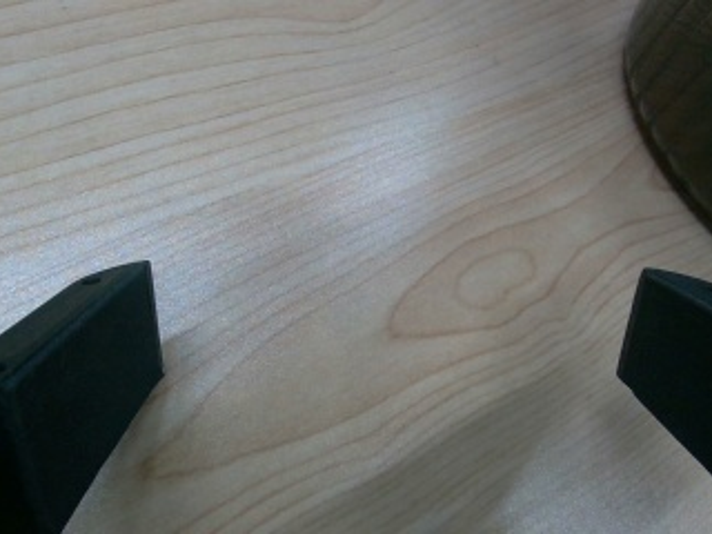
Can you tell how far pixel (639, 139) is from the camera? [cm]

15.4 centimetres

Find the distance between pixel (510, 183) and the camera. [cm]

13.6 centimetres

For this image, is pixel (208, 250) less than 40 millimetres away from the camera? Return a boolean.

false

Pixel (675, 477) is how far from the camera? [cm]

10.7 centimetres

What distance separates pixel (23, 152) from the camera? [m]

0.113 metres

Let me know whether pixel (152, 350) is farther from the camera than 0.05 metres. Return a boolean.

true

